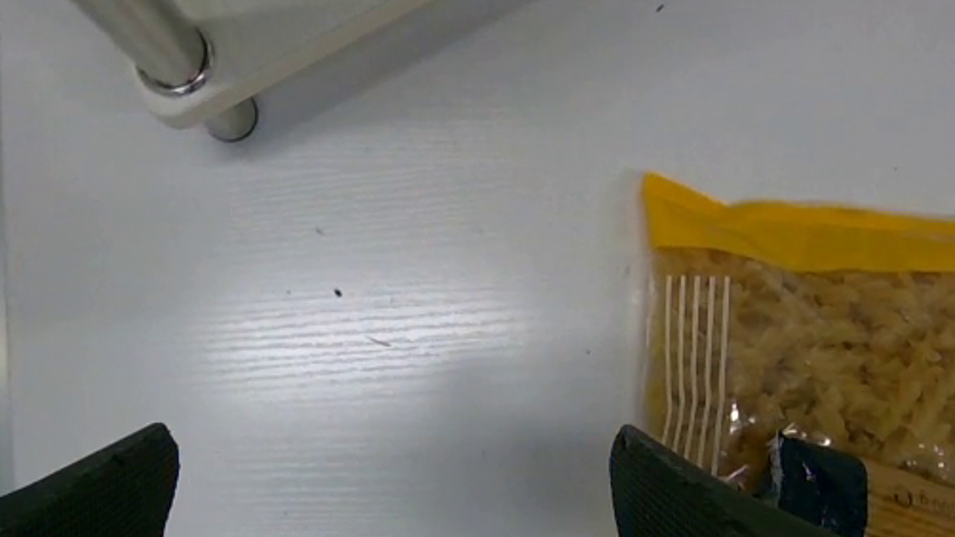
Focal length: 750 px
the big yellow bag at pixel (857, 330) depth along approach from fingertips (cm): 11.3
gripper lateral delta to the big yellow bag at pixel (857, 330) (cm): 17.9 right
